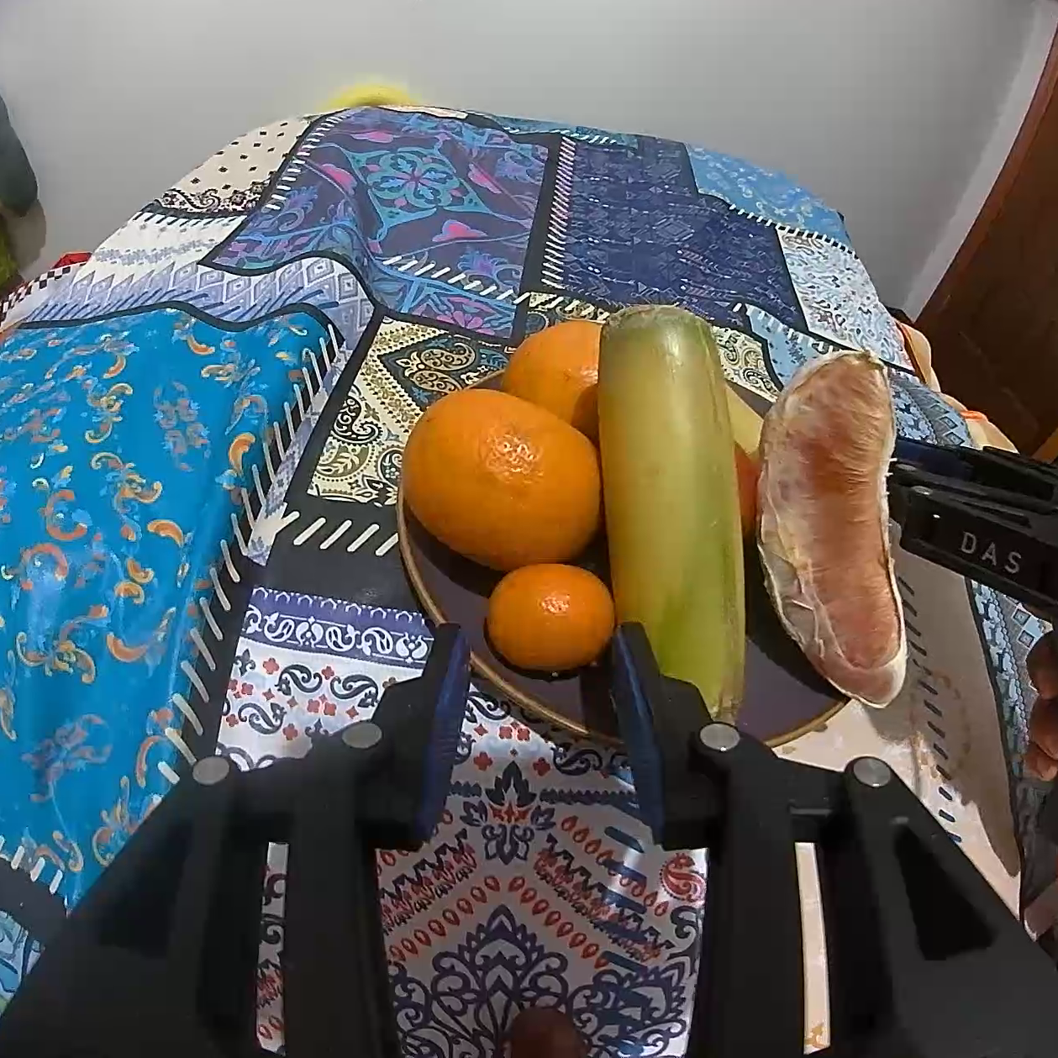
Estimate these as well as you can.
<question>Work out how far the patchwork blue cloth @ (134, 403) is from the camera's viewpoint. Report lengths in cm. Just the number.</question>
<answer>15.1</answer>
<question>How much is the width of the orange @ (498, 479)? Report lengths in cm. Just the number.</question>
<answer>5.8</answer>
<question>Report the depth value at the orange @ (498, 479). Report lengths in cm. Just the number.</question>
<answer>13.3</answer>
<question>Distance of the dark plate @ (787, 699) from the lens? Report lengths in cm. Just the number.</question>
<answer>14.0</answer>
